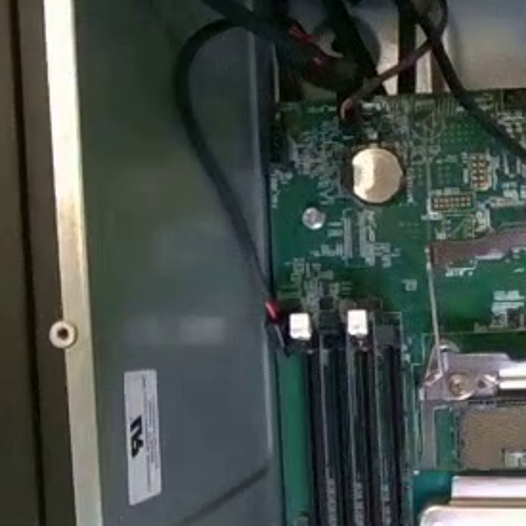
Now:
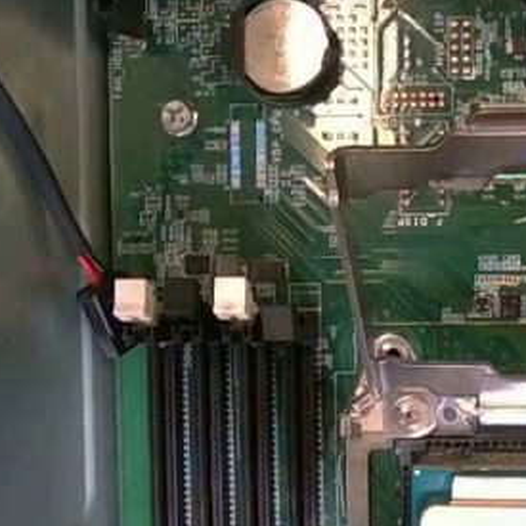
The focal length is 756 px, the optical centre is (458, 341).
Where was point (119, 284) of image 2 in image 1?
[292, 316]
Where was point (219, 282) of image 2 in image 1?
[350, 313]
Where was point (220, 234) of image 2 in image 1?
[340, 285]
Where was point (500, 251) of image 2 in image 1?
[506, 288]
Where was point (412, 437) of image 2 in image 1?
[460, 399]
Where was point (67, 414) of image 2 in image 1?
[261, 393]
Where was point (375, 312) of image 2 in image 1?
[435, 327]
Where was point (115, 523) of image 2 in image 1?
[282, 461]
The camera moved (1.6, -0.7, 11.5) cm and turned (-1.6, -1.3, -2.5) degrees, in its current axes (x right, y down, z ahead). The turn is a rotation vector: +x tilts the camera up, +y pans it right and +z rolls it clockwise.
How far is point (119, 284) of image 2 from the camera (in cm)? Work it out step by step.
In image 1: (292, 316)
Lens distortion: small
With the camera's turn undone = (292, 316) rotated by (1.6, 1.3, 2.5) degrees = (311, 288)
Parallax in x = 311 - 119 = 192 px
Pixels from centre = 311 - 458 = -147 px
Depth = (focal length × move right - pixels from centre × move ahead) / parallax = (756 × 1.6 - (-147) × 11.5) / 192 = (1209.6 - (-1690.5)) / 192 = 2900.1 / 192 = 15.1 cm
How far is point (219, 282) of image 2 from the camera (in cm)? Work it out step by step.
In image 1: (350, 313)
Lens distortion: small
With the camera's turn undone = (350, 313) rotated by (1.6, 1.3, 2.5) degrees = (369, 288)
Parallax in x = 369 - 219 = 150 px
Pixels from centre = 369 - 458 = -89 px
Depth = (focal length × move right - pixels from centre × move ahead) / parallax = (756 × 1.6 - (-89) × 11.5) / 150 = (1209.6 - (-1023.5)) / 150 = 2233.1 / 150 = 14.9 cm
